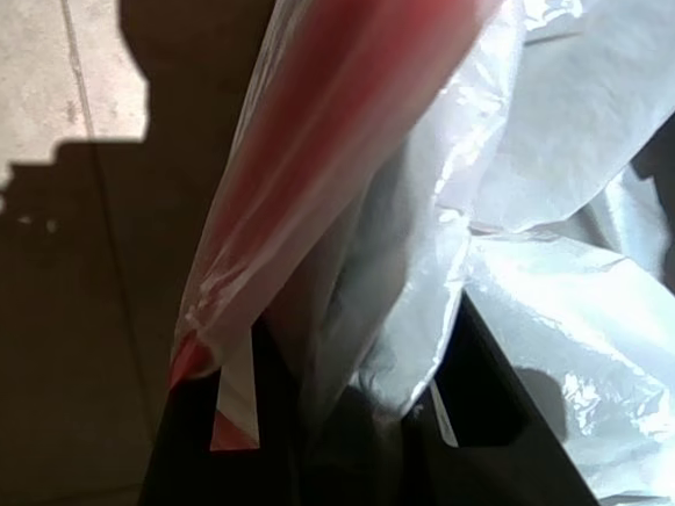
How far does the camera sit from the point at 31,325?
378 mm

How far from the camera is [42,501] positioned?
1.268 feet

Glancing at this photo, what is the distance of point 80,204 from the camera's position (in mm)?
377

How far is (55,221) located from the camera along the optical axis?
375mm

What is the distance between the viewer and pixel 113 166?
37.8cm

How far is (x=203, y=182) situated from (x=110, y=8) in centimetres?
10.0

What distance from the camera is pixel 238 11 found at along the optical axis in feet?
1.255

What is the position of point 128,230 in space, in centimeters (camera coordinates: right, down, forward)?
(-11.0, -1.2, 38.2)

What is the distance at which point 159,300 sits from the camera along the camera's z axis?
1.275 ft

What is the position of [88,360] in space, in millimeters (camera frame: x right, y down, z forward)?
(-132, 57, 384)

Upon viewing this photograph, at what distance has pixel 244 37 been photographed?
0.385 metres

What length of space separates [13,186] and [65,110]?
47 millimetres

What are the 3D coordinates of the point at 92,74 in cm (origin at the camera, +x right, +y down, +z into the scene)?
(-12.6, -9.1, 37.2)

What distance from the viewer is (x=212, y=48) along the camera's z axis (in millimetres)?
382
